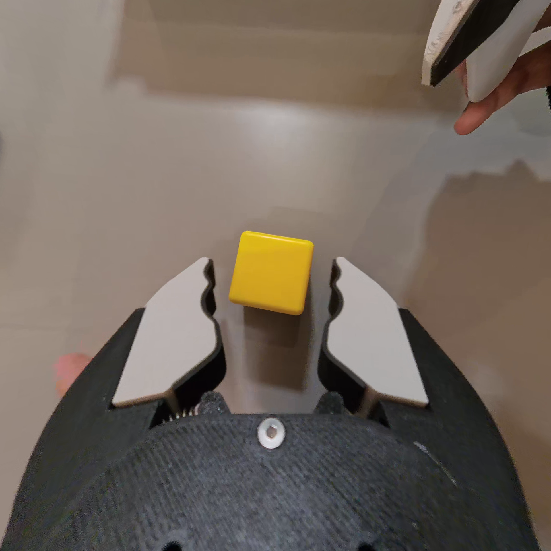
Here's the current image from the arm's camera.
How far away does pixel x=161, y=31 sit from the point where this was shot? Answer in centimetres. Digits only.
20.0

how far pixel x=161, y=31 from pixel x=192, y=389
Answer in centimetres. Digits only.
28.8

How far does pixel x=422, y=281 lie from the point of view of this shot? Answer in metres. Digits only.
0.159

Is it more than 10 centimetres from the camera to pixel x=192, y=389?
no

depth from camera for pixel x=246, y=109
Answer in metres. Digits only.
0.185

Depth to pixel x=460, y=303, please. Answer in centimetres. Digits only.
15.6

